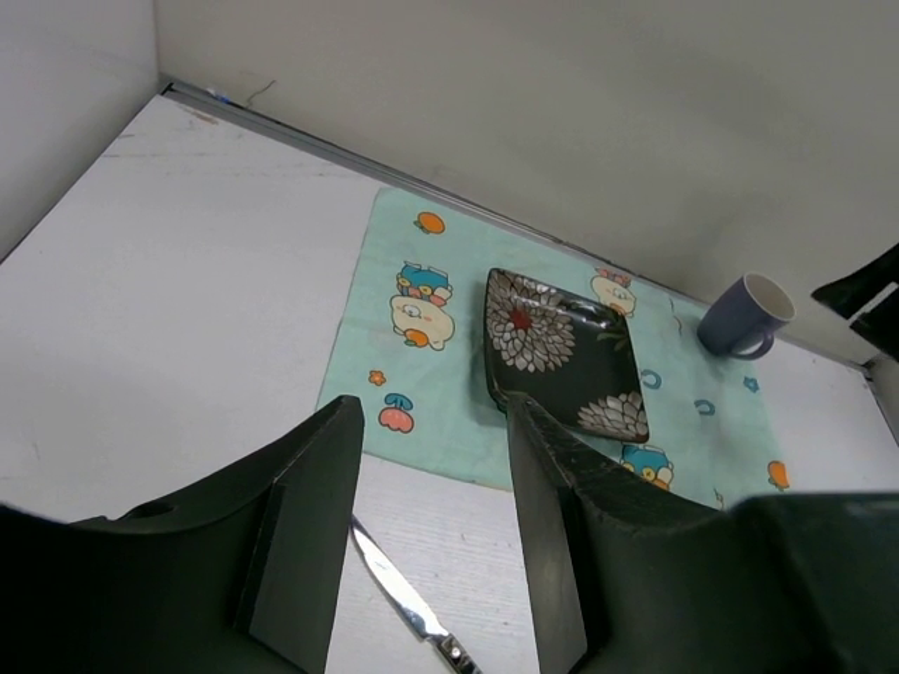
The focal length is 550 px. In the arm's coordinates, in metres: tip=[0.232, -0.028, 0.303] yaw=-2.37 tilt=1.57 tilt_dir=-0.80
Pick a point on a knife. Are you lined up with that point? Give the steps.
Knife: pixel (401, 593)
Spot straight below the gripper: (281, 631)
Error right in the picture ≈ 0.082 m
Error up in the picture ≈ 0.033 m
Picture right, in the arm's axes = (cos(yaw), sin(yaw)) = (cos(-2.37), sin(-2.37)) = (-0.717, -0.697)
Picture up, in the arm's axes = (-sin(yaw), cos(yaw)) = (0.697, -0.717)
Move = error right × picture right + error up × picture up = 0.082 × (-0.717, -0.697) + 0.033 × (0.697, -0.717) = (-0.036, -0.081) m
New position = tip + move = (0.232, -0.028) + (-0.036, -0.081) = (0.196, -0.109) m
Length of the move = √((-0.036)² + (-0.081)²) = 0.089 m
Lined up (within 0.02 m)? 0.089 ≥ 0.02, so no
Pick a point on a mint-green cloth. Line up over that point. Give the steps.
Mint-green cloth: pixel (413, 368)
Spot straight below the gripper: (281, 631)
Error right in the picture ≈ 0.081 m
Error up in the picture ≈ 0.239 m
Picture right, in the arm's axes = (cos(yaw), sin(yaw)) = (cos(-2.37), sin(-2.37)) = (-0.717, -0.697)
Picture up, in the arm's axes = (-sin(yaw), cos(yaw)) = (0.697, -0.717)
Move = error right × picture right + error up × picture up = 0.081 × (-0.717, -0.697) + 0.239 × (0.697, -0.717) = (0.109, -0.228) m
New position = tip + move = (0.232, -0.028) + (0.109, -0.228) = (0.341, -0.256) m
Length of the move = √(0.109² + (-0.228)²) = 0.253 m
Lined up to begin with (within 0.02 m)? 0.253 ≥ 0.02, so no
